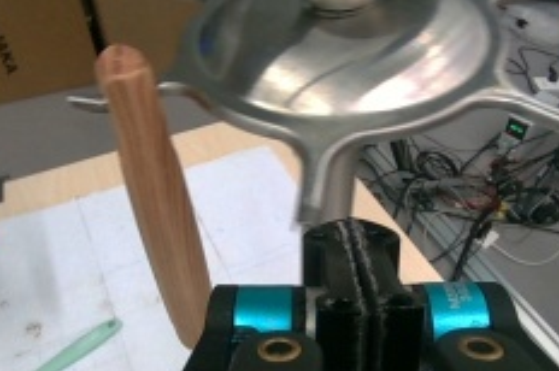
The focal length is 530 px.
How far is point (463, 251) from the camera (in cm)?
141.0
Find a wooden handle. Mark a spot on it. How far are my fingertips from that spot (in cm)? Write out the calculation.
Where the fingertips would meet: at (333, 275), depth ≈ 11.2 cm
Wooden handle: at (150, 167), depth ≈ 12.8 cm
Ahead = object depth − fingertip depth = 12.8 − 11.2 = 1.6 cm
Right of the fingertips ≈ -4.3 cm
Down from the fingertips ≈ -2.5 cm
Straight-line distance = √(ahead² + right² + down²) = √(1.6² + (-4.3)² + (-2.5)²) = 5.2 cm
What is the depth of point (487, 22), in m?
0.127
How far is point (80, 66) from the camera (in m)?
1.919
